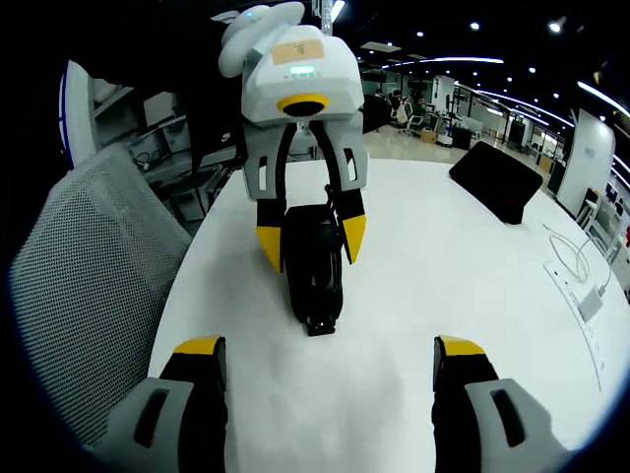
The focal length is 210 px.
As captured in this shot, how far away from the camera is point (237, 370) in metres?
0.14

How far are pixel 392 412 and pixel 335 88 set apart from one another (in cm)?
21.4

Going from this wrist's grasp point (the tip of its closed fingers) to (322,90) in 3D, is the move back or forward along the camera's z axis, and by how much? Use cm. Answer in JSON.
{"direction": "back", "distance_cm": 4.5}

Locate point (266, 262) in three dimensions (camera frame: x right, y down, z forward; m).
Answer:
(-0.068, 0.025, 0.242)

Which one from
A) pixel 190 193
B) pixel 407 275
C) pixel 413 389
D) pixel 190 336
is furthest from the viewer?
pixel 190 193

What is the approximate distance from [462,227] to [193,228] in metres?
1.51

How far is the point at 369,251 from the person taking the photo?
0.834 ft

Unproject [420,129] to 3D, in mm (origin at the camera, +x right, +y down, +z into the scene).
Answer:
(2160, -2490, 3801)

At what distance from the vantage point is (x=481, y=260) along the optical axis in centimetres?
23.4

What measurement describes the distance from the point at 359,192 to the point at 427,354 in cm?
15.5

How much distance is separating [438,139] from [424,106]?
37.73 inches

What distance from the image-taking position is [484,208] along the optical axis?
348 millimetres

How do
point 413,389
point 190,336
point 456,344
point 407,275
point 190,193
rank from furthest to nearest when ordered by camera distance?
1. point 190,193
2. point 407,275
3. point 190,336
4. point 413,389
5. point 456,344

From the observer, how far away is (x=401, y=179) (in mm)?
426

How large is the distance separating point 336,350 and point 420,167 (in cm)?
51.9

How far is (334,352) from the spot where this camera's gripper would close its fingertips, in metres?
0.05

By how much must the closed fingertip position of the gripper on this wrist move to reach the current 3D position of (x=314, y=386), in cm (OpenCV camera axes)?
(-1.1, 5.3, 1.1)

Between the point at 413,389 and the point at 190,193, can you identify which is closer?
the point at 413,389

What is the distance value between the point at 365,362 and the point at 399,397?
0.144ft

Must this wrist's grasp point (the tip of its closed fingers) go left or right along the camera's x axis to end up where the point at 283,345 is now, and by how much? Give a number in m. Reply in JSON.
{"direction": "left", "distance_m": 0.039}

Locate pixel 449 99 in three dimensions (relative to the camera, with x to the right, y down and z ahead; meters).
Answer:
(3.167, -3.591, 3.626)

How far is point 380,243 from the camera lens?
10.43 inches

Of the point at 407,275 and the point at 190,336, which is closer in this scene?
the point at 190,336

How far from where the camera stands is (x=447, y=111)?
12.117 feet

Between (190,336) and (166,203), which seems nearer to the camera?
(190,336)

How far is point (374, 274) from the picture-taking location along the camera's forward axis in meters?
0.23

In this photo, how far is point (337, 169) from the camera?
0.16m
